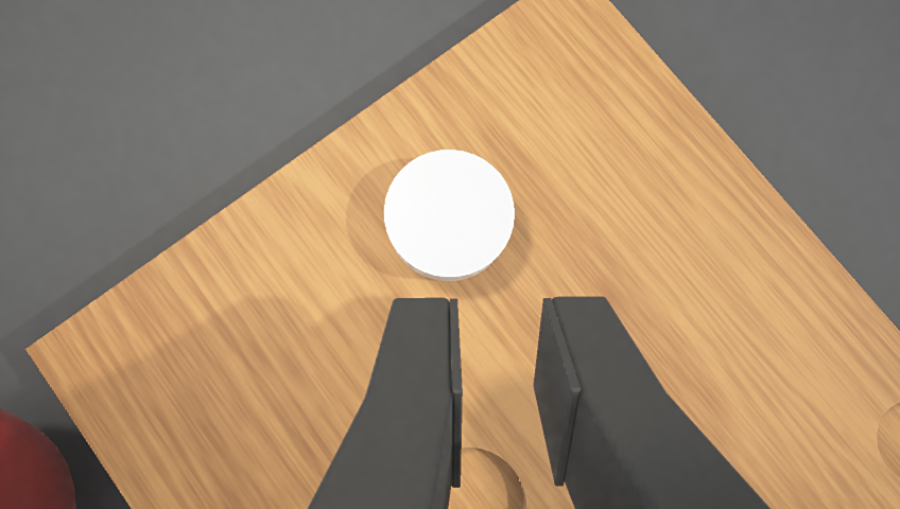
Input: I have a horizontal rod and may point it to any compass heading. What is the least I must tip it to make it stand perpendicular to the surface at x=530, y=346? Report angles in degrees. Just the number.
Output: 90
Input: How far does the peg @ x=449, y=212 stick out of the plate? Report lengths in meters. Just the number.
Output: 0.010
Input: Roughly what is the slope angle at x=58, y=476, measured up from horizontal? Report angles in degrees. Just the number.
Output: 76
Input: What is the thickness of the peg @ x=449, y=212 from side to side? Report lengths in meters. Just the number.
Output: 0.030
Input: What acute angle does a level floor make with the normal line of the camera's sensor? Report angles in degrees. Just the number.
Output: 81
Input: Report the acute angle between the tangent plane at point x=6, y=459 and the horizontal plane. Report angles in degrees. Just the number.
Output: 79
